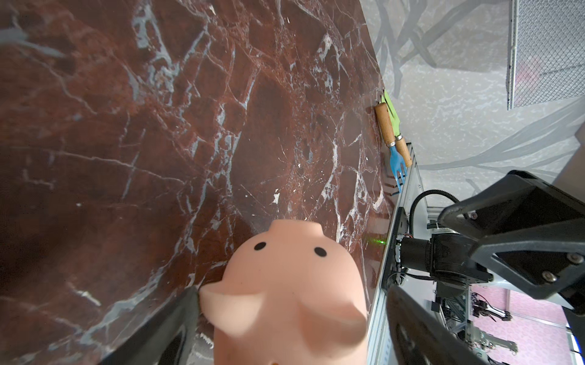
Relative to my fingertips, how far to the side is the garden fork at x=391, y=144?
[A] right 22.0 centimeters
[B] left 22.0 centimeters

[A]

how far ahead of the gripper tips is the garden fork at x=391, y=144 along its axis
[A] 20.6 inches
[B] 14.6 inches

[B]

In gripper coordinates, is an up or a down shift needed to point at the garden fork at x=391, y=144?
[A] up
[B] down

[B]

